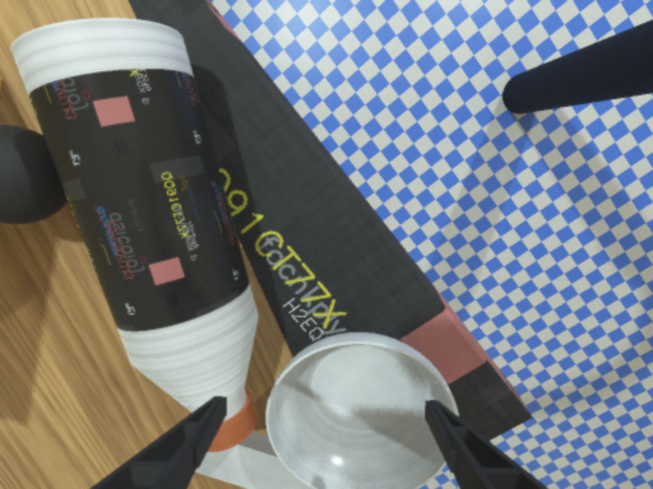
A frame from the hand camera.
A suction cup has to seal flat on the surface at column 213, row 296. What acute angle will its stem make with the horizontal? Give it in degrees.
39°.

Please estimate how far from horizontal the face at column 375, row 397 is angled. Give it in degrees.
0°.

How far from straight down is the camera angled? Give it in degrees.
16°.

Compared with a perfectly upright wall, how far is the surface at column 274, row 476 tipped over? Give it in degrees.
90°.

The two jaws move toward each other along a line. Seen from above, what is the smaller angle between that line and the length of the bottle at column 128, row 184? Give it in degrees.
78°.

